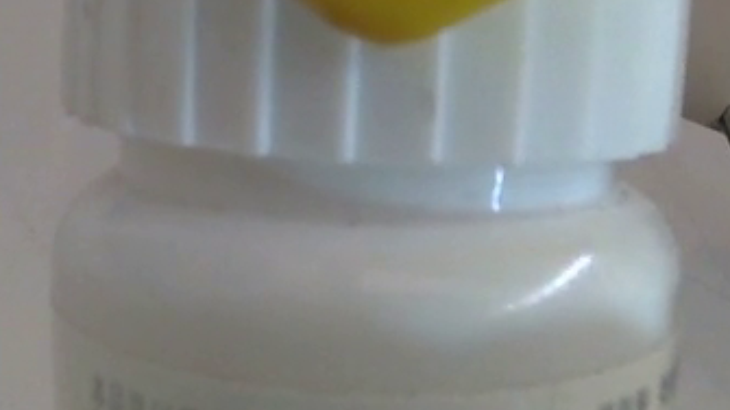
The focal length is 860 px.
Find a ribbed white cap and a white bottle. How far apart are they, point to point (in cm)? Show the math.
Ribbed white cap: at (190, 53), depth: about 5.1 cm
White bottle: at (365, 284), depth: about 4.9 cm
Offset in the image plane: about 1.7 cm
Depth offset = 5.1 - 4.9 = 0.2 cm
Distance = sqrt(offset in the image plane^2 + depth offset^2) = sqrt(1.7^2 + 0.2^2) = 1.7 cm
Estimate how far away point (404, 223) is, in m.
0.051
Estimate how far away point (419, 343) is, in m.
0.048
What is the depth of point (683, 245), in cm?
45.9
